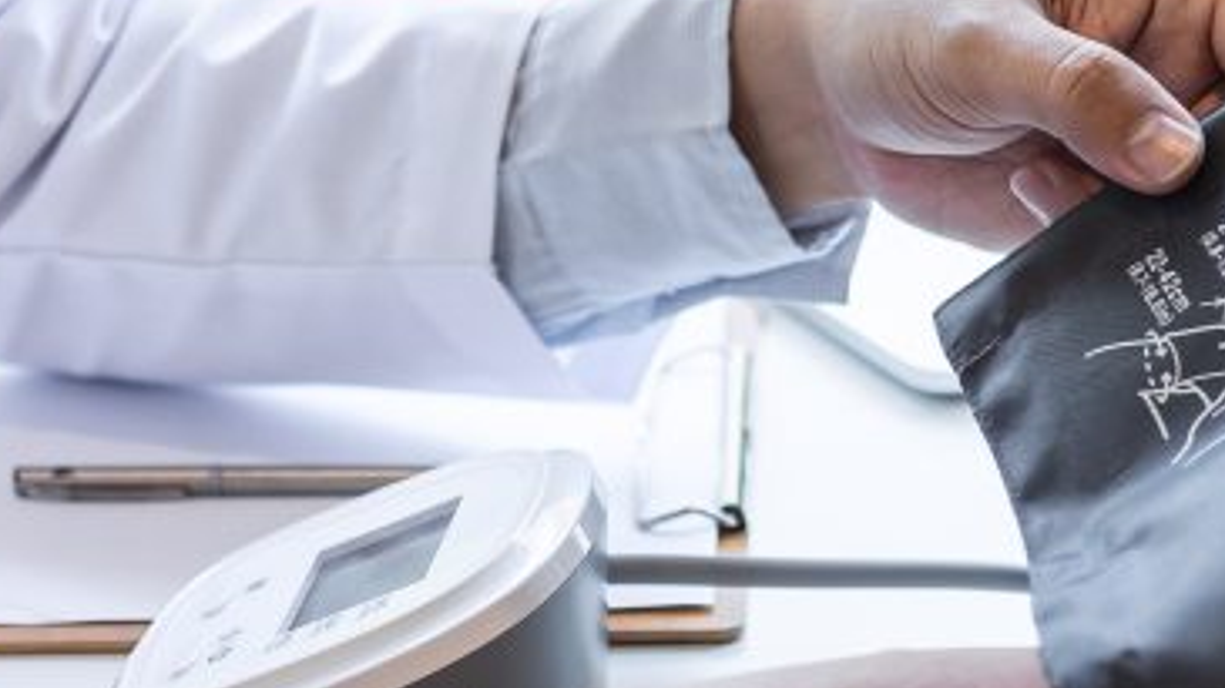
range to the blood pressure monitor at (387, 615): 108 cm
